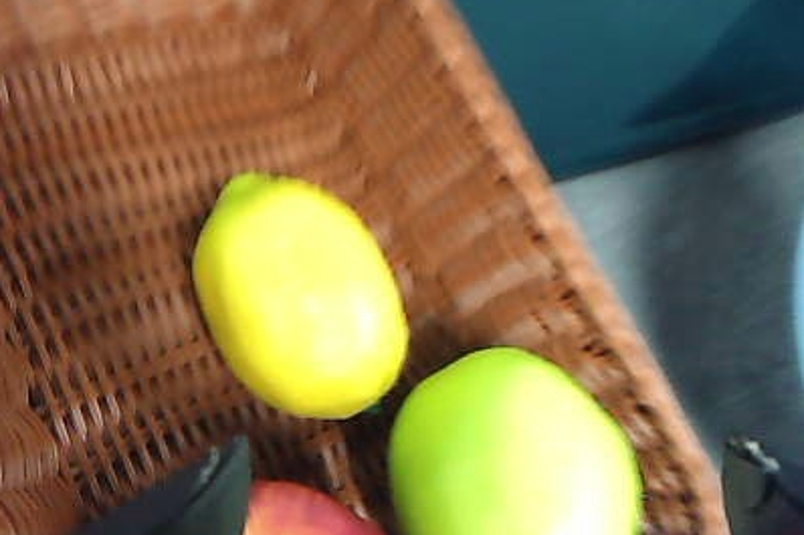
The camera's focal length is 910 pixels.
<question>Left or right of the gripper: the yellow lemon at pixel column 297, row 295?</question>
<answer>left</answer>
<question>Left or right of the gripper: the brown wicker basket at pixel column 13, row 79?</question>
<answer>left</answer>
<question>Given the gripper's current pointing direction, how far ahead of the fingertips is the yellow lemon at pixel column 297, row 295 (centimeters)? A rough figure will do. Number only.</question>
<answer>12</answer>
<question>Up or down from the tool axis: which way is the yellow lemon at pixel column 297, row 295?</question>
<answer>down</answer>
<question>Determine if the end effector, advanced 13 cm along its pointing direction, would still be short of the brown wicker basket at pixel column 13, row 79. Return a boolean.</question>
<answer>True</answer>
